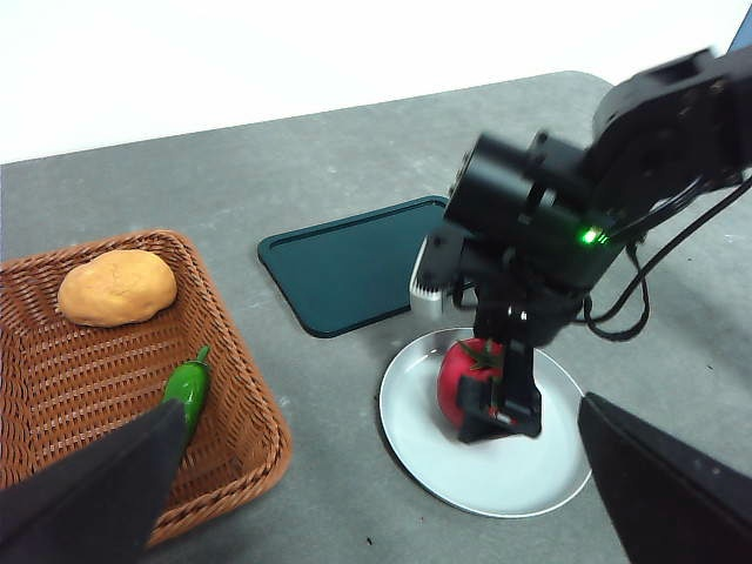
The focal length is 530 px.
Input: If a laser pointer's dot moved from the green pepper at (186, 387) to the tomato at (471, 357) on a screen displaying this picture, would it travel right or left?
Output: right
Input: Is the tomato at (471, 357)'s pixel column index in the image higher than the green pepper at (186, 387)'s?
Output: yes
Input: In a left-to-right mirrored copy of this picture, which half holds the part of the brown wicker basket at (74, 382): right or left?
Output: right
